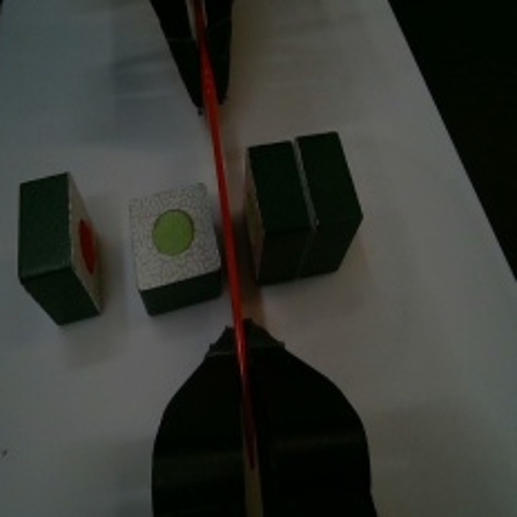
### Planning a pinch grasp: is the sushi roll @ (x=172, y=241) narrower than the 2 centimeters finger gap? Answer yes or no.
No

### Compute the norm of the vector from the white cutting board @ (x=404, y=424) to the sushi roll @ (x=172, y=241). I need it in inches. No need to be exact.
I'd say 4 inches.

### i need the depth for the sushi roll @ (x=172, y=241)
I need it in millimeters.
About 140 millimeters.

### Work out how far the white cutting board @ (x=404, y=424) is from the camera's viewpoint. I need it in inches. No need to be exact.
That's 6 inches.

